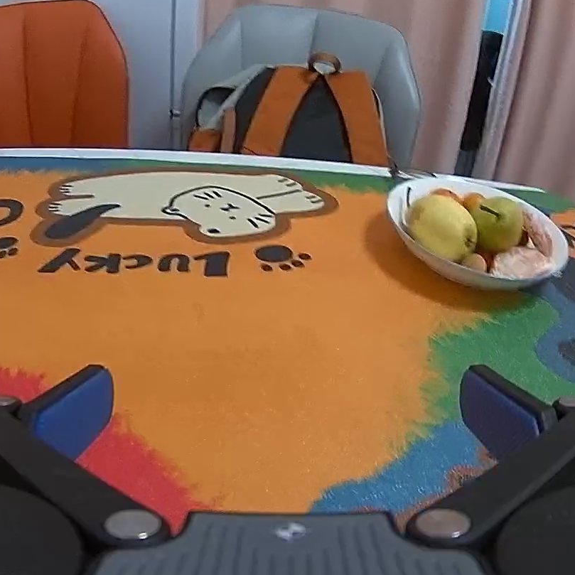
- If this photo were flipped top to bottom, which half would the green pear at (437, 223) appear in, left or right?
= right
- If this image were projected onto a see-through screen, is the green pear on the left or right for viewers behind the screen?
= left
